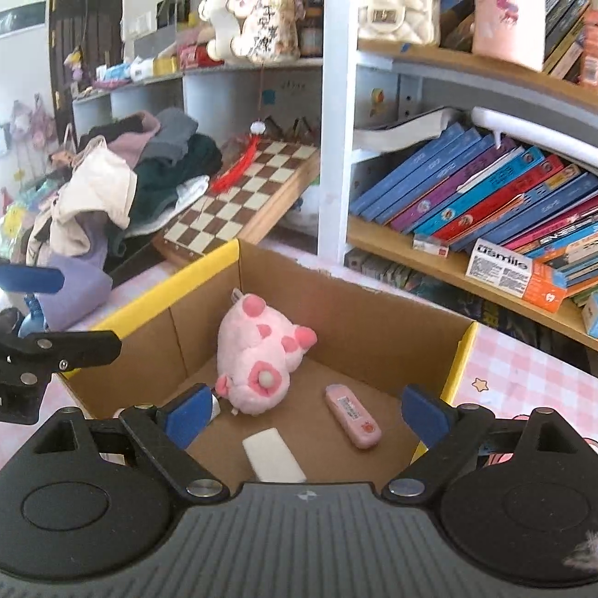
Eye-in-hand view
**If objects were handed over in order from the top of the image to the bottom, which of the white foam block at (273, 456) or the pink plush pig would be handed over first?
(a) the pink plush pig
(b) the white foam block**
(a)

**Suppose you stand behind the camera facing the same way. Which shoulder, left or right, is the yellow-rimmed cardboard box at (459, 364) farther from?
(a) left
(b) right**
(a)

